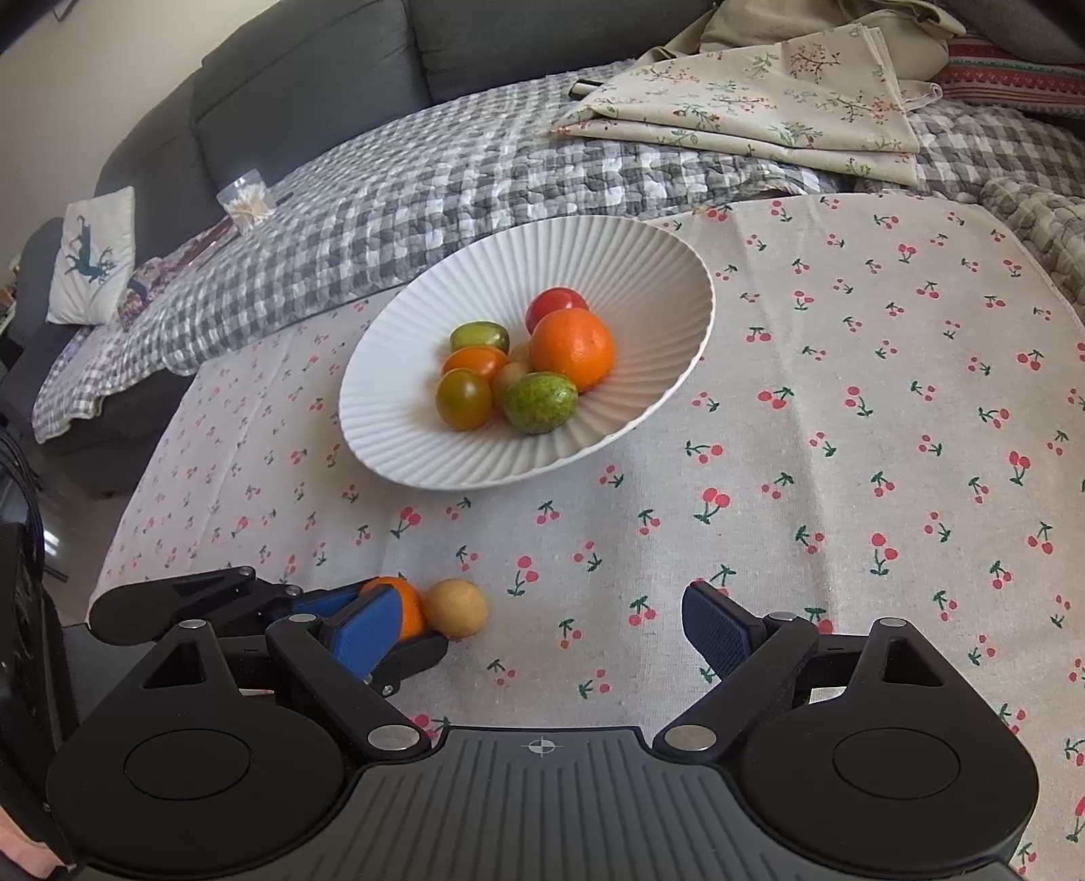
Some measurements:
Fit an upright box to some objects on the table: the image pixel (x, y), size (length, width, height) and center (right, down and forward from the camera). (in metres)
- light brown ball: [457, 608], [0.023, 0.022, 0.020], [-0.035, 0.072, 0.202] m

